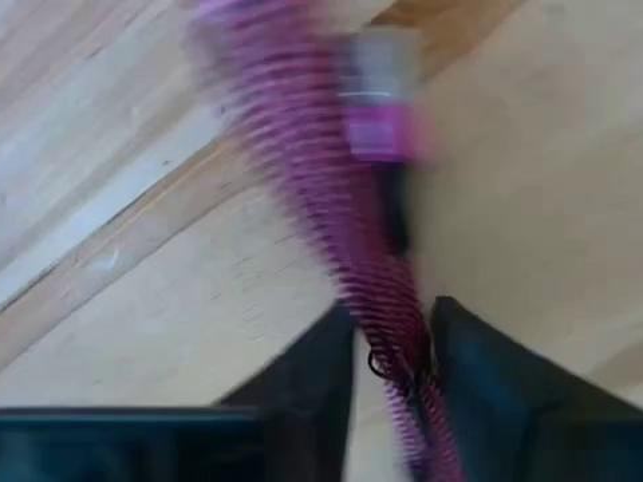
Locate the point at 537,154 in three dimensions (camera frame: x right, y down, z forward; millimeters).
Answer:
(37, -15, 71)

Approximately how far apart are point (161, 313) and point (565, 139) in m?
0.09

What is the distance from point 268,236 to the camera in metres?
0.09

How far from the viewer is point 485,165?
0.241 feet

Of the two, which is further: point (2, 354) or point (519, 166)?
point (2, 354)

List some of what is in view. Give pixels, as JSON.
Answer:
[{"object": "magenta braided USB cable", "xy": [322, 201]}]

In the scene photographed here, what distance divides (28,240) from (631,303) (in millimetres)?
121

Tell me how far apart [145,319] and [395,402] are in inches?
2.43

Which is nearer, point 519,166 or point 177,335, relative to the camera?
point 519,166

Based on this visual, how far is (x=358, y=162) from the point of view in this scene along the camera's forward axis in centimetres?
8.4

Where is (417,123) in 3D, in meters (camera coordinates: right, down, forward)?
(0.018, -0.021, 0.079)

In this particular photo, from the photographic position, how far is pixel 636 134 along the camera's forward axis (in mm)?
67

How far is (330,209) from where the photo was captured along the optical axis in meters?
0.09

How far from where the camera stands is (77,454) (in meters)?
0.04

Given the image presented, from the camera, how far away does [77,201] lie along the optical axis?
0.09 m

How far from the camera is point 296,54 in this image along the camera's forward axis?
0.08 meters

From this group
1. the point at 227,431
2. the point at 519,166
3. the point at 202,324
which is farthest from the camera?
the point at 202,324

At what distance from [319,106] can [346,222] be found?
23 mm
